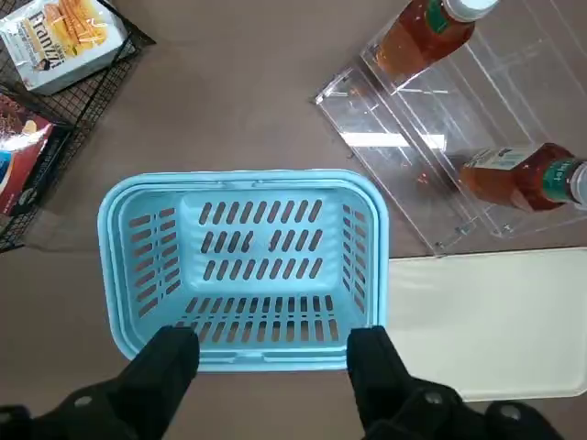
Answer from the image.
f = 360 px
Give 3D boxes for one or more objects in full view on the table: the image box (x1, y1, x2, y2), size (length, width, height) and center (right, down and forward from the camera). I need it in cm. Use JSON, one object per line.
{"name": "light blue plastic basket", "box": [98, 170, 389, 371], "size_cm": [31.7, 23.1, 18.1], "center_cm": [-5.3, 4.9, 48.8]}

